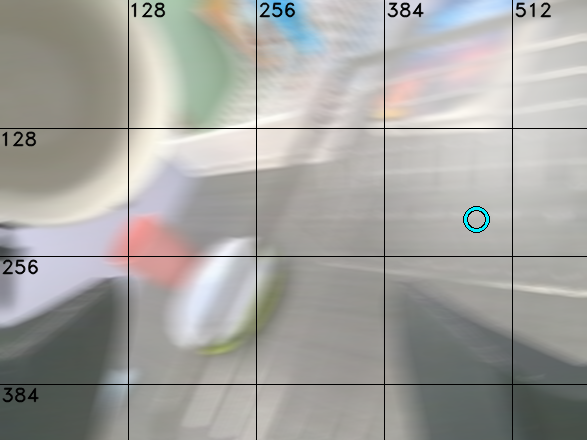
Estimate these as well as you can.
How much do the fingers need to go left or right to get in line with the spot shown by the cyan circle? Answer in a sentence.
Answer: In the left-right direction, the spot shown by the cyan circle is displaced from the claw by 185 mm to the right.
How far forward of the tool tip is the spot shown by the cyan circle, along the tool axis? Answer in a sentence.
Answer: The spot shown by the cyan circle lies ahead of the gripper tips, along the gripper axis, by 216 mm.
